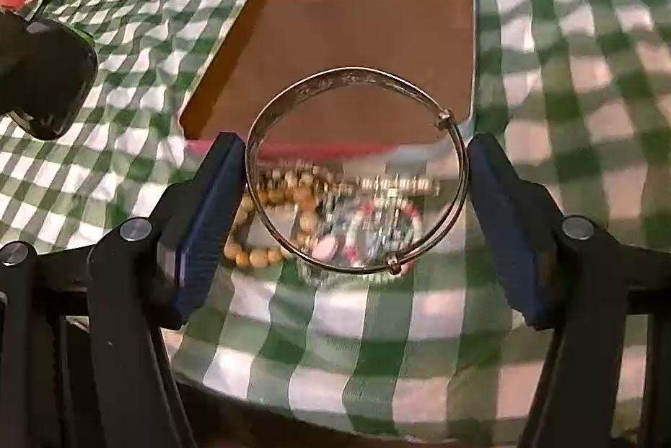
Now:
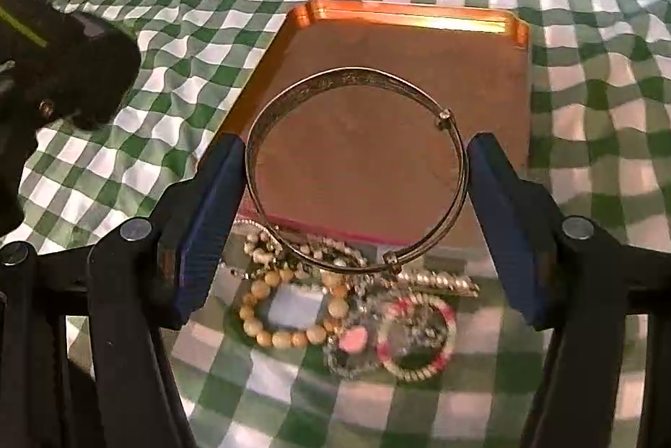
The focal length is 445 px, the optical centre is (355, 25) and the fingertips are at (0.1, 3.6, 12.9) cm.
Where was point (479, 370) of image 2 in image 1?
[450, 268]
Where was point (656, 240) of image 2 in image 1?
[618, 125]
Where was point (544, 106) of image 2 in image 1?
[492, 25]
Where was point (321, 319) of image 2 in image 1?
[294, 234]
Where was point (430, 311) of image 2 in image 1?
[395, 213]
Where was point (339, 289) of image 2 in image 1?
[309, 203]
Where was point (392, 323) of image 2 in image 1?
[358, 228]
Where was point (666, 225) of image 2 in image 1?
[625, 111]
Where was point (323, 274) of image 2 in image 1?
[292, 189]
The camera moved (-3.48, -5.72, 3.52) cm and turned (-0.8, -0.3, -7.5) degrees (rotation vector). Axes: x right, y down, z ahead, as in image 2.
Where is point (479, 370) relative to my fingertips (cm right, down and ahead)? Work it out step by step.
In image 1: (450, 268)
Lens distortion: too large to triangulate
Estimated depth ≈ 19.3 cm
Right of the camera ≈ 7.2 cm
Down from the camera ≈ 20.0 cm
From the fingertips = (right, down, depth) − fingertips = (7.2, 20.0, 19.3) − (0.1, 3.6, 12.9) = (7.1, 16.4, 6.4) cm
Between the fingers? no
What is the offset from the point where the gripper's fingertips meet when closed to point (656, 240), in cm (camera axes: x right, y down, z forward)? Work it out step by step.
In image 1: (618, 125)
Lens distortion: too large to triangulate
Estimated depth ≈ 22.0 cm
Right of the camera ≈ 20.1 cm
Down from the camera ≈ 14.3 cm
From the fingertips = (right, down, depth) − fingertips = (20.1, 14.3, 22.0) − (0.1, 3.6, 12.9) = (20.0, 10.7, 9.1) cm
Between the fingers? no
